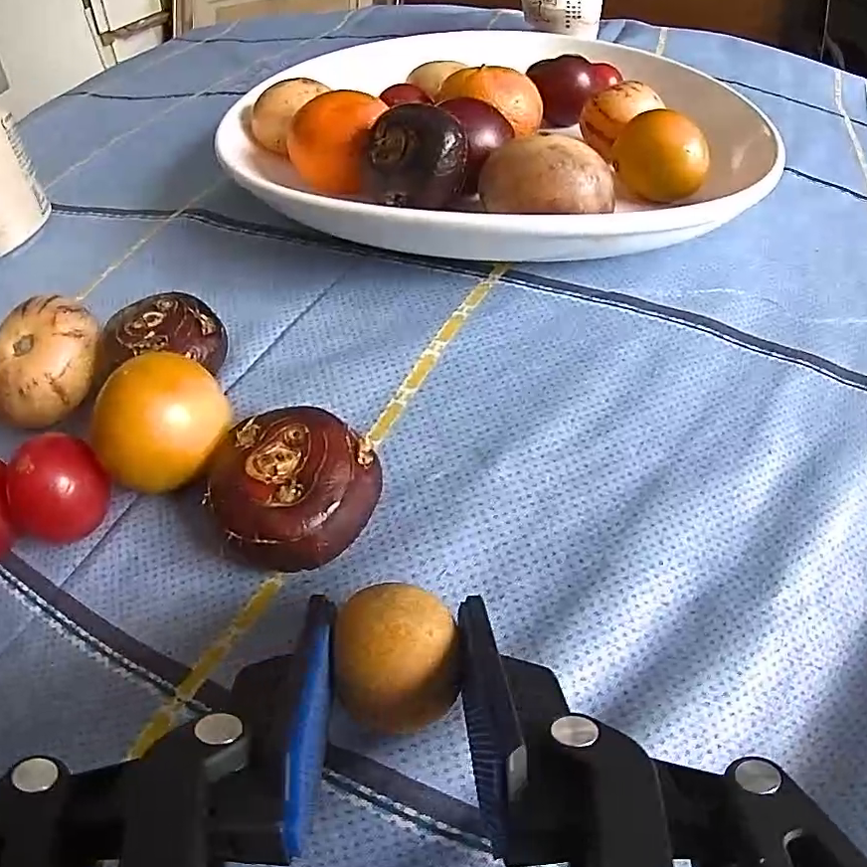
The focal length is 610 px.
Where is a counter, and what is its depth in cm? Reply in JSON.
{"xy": [694, 459], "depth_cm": 15.1}
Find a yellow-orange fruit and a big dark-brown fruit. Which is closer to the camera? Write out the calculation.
Yellow-orange fruit: at (661, 153), depth ≈ 19.3 cm
Big dark-brown fruit: at (296, 486), depth ≈ 13.6 cm
Compare the depths: 13.6 < 19.3
Closer to the camera: big dark-brown fruit
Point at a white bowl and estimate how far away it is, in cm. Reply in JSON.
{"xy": [744, 201], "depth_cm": 16.9}
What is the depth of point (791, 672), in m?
0.112
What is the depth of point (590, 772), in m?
0.067
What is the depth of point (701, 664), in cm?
11.7
